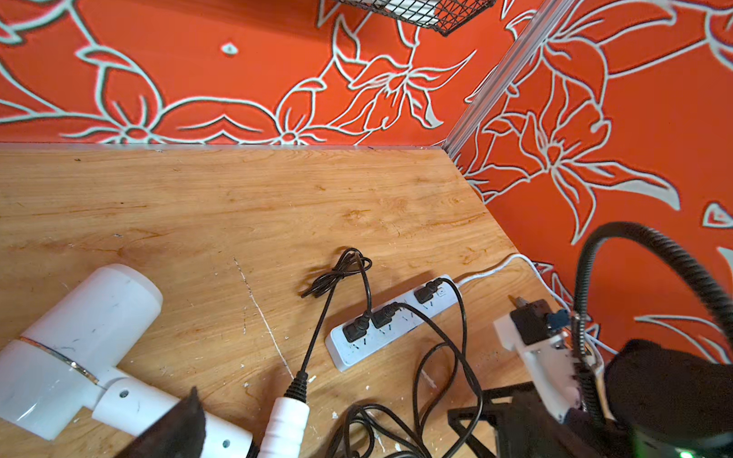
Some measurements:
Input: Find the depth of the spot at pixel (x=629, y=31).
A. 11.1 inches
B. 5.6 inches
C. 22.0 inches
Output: C.
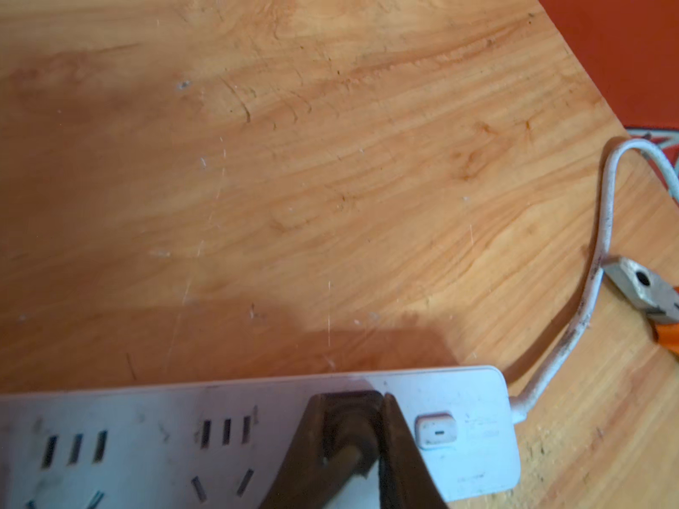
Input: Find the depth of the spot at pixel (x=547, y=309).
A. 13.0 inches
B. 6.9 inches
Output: B.
